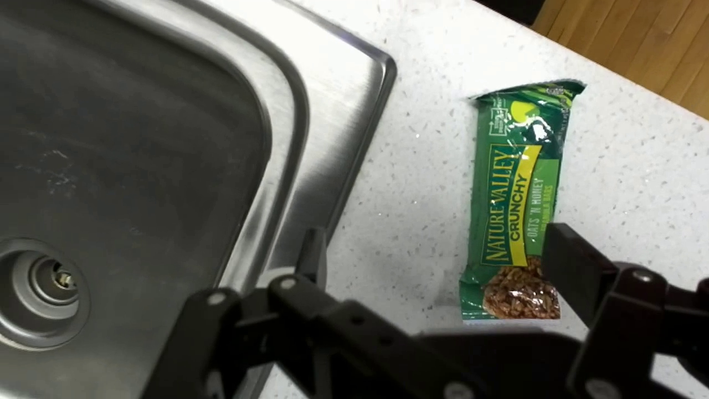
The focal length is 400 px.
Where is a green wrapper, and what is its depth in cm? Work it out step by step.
Pixel: (523, 117)
Opposite edges: (509, 317), (531, 85)
Size in the image = sqrt((531 - 509)^2 + (317 - 85)^2) = 233 px
Real size: about 12.6 cm
Depth = focal length * real size / size in the image = 400 * 12.6 / 233 = 21.6 cm
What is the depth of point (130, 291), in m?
0.384
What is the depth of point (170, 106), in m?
0.344
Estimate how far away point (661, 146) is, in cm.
22.7
